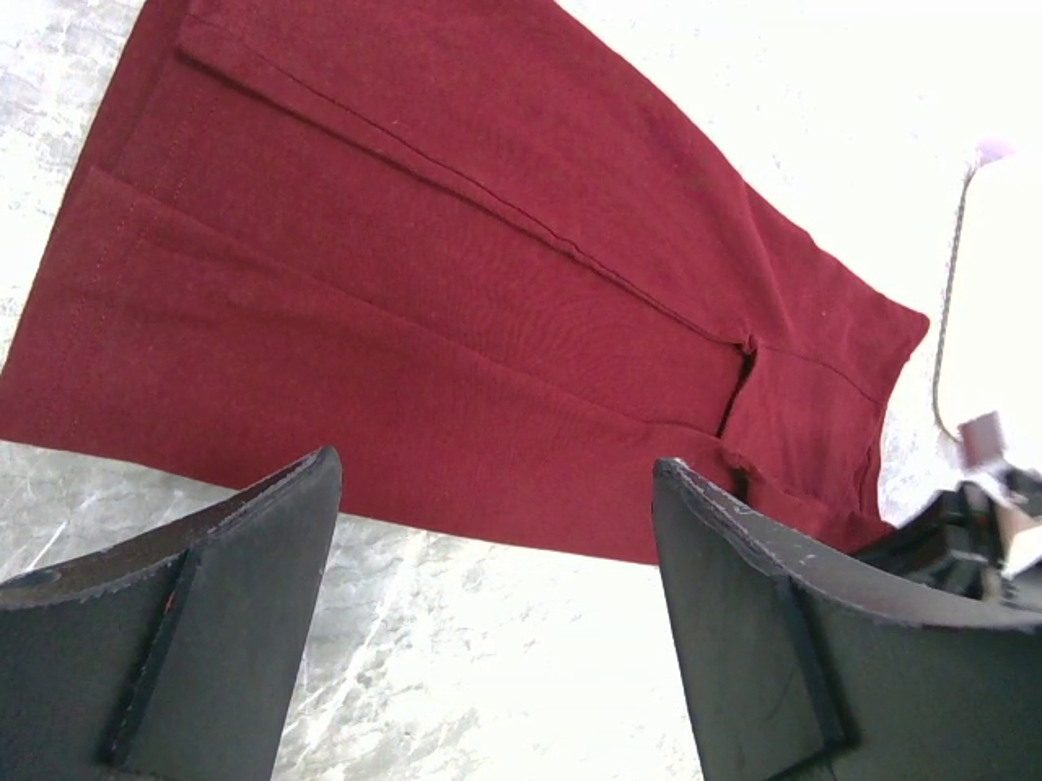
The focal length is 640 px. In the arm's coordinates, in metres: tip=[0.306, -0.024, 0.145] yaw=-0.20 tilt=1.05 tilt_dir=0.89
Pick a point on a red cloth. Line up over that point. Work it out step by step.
Red cloth: at (420, 236)
Going straight down, the gripper lands at: (298, 435)
Gap right in the picture ~ 0.052 m
Gap up in the picture ~ 0.086 m
Picture right, in the arm's axes = (cos(yaw), sin(yaw)) = (cos(-0.20), sin(-0.20)) = (0.980, -0.199)
Picture up, in the arm's axes = (-sin(yaw), cos(yaw)) = (0.199, 0.980)
Move = gap right * picture right + gap up * picture up = 0.052 * (0.980, -0.199) + 0.086 * (0.199, 0.980) = (0.068, 0.074) m
Goal = tip + move = (0.306, -0.024) + (0.068, 0.074) = (0.374, 0.050) m
Distance to move = sqrt(0.068**2 + 0.074**2) = 0.100 m
Lined up already (within 0.02 m)? 0.100 >= 0.02, so no
